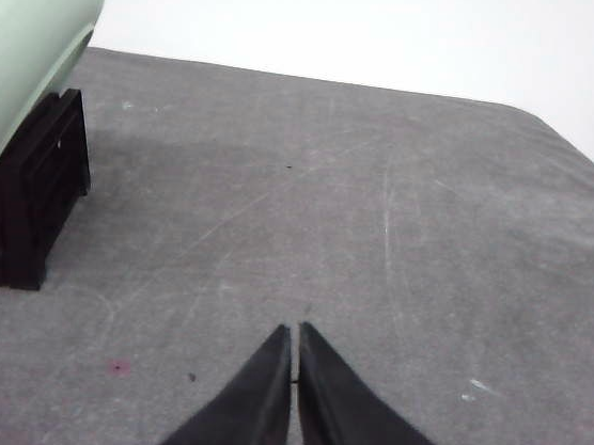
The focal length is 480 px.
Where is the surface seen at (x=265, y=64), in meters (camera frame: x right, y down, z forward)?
(-0.044, -0.222, 0.679)

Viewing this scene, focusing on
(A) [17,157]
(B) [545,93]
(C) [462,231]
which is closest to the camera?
(A) [17,157]

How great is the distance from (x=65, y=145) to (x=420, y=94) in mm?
540

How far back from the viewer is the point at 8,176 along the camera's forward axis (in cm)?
23.9

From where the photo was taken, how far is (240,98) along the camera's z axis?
588 millimetres

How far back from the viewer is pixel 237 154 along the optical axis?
1.512 ft

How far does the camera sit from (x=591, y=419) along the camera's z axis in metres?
0.262

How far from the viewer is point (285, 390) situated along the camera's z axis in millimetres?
96

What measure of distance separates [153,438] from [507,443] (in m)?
0.171

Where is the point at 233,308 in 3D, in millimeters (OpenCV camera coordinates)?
(-38, 52, 289)

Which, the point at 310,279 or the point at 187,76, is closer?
the point at 310,279

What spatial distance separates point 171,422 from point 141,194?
20.2cm

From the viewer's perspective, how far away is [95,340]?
254 mm

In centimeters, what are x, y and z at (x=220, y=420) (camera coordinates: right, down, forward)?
(-1.2, 3.2, 7.8)

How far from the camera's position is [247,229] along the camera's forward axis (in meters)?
0.359

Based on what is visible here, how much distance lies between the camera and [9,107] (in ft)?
0.684

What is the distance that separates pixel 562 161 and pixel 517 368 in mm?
386

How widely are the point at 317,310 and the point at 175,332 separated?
3.43 inches

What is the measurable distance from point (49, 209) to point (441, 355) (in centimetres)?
24.9

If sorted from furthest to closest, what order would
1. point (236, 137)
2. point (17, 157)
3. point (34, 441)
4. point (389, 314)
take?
1. point (236, 137)
2. point (389, 314)
3. point (17, 157)
4. point (34, 441)

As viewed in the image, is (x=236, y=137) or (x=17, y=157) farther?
(x=236, y=137)

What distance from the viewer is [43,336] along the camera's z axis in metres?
0.250
